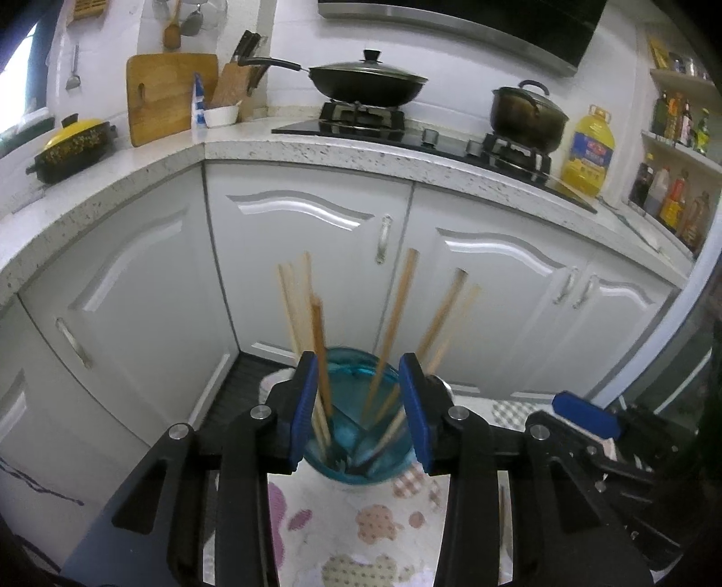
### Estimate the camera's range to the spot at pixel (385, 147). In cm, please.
Maybe 45.1 centimeters.

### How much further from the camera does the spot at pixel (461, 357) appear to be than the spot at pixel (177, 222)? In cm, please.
Close to 25.8 centimeters.

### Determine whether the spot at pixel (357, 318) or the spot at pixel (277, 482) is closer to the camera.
The spot at pixel (277, 482).

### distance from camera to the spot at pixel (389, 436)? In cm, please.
Around 23.5 centimeters.

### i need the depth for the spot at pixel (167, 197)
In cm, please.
About 41.8 centimeters.

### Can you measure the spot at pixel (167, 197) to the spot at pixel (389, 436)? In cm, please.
Around 53.9 centimeters.

